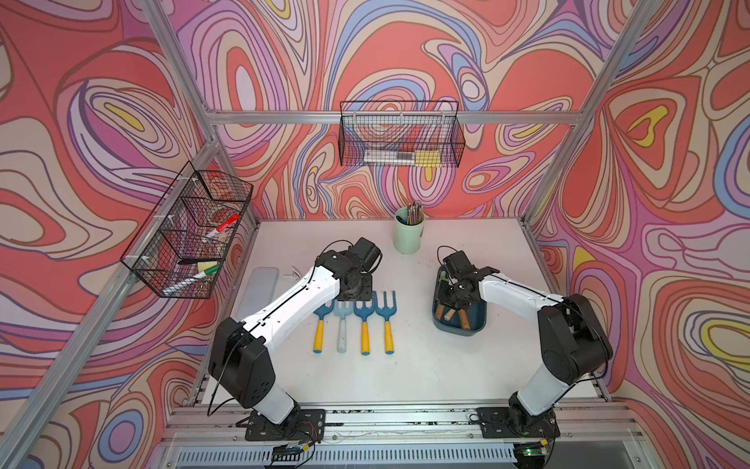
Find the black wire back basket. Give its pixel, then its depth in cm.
(396, 134), 98.3 cm
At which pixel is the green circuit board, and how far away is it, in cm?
(287, 452), 71.5 cm
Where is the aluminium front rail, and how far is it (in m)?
(434, 435), 0.743 m
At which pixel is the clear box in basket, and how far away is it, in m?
(382, 157), 0.835 m
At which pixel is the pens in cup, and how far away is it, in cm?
(415, 210), 101.1 cm
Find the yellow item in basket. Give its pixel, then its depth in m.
(433, 157), 0.936 m
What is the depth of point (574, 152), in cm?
98.1
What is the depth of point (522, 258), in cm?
110.3
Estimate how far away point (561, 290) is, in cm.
106.3
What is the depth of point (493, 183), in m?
1.138
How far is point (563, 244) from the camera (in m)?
1.018
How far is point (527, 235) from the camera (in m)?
1.225
